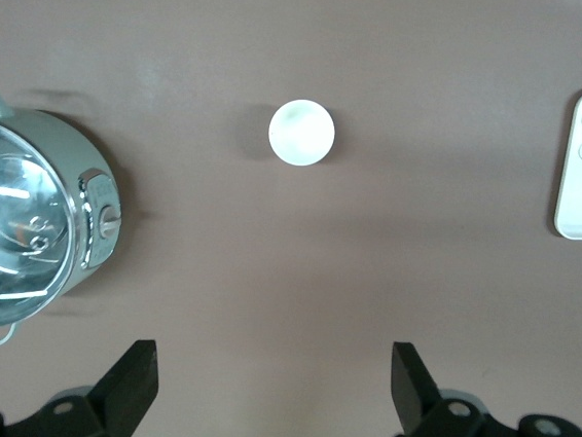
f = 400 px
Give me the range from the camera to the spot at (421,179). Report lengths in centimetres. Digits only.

57.1

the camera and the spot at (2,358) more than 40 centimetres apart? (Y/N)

Y.

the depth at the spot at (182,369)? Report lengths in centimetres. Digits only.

63.2

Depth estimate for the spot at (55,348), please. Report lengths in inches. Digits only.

24.3

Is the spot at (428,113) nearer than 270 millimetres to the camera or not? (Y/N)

N.

